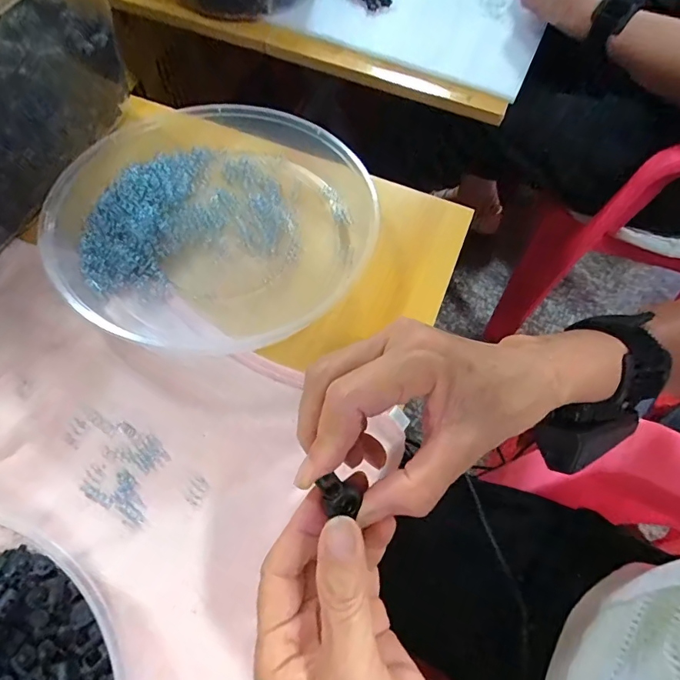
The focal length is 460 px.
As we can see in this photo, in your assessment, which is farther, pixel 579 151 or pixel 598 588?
pixel 579 151

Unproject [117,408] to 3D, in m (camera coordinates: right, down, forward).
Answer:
(-0.147, 0.045, 0.301)

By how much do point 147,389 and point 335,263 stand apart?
0.162 m

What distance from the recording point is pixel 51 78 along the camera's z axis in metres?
0.333

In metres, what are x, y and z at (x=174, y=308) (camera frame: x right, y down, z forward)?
(-0.120, -0.023, 0.332)

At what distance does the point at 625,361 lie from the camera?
0.252 meters

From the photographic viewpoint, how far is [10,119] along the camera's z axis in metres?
0.317

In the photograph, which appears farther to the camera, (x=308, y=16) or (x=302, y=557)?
(x=308, y=16)

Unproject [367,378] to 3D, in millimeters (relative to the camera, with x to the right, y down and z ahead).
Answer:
(12, 16, 198)

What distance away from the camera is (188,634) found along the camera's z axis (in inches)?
9.96

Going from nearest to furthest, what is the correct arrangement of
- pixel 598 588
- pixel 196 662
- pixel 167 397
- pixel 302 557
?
1. pixel 302 557
2. pixel 196 662
3. pixel 167 397
4. pixel 598 588

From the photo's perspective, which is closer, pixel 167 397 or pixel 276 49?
pixel 167 397

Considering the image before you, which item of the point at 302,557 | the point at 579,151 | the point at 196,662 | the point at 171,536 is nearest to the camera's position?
the point at 302,557

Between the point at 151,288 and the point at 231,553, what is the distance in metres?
0.191

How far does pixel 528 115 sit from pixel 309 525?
0.554m

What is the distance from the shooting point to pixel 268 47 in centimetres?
55.9

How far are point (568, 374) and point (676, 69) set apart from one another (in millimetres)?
455

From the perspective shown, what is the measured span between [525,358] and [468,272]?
0.820 m

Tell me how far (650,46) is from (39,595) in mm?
690

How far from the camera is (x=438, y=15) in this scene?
617 mm

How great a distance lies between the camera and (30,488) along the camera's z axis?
27.9 cm

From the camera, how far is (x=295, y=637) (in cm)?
19.6

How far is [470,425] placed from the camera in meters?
0.207
